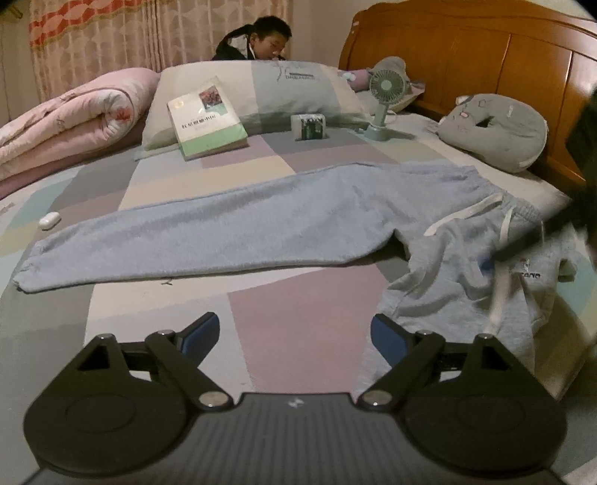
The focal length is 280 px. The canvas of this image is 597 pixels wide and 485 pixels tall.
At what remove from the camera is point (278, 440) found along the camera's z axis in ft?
0.157

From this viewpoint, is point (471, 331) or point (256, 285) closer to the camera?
point (471, 331)

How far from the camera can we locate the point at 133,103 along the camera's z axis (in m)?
0.672

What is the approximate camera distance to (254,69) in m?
0.714

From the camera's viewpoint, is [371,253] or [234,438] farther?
[371,253]

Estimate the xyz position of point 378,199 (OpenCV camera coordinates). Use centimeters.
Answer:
(13.1, -8.3, 42.1)

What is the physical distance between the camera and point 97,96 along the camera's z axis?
591 millimetres

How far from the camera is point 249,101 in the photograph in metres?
0.689

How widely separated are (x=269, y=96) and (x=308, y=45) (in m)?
1.979

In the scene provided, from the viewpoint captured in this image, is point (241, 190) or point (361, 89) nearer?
point (241, 190)

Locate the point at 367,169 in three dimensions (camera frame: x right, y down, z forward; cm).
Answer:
(13.5, -15.5, 49.8)

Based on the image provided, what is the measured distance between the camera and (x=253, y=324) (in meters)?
0.259

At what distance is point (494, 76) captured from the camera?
625mm

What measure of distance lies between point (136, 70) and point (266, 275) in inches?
42.90

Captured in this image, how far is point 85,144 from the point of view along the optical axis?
667 millimetres

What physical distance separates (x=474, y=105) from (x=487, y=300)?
77.1cm

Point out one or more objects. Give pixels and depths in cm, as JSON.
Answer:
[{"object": "small box", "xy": [312, 127], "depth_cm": 65.6}, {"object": "person", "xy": [261, 41], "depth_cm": 104.8}, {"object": "headboard", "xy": [466, 56], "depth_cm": 70.3}, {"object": "book", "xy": [205, 119], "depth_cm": 64.5}, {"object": "pink quilt", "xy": [75, 116], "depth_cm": 59.5}, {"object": "grey neck pillow", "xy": [500, 131], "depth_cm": 57.9}]

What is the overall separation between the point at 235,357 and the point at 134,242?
0.240m
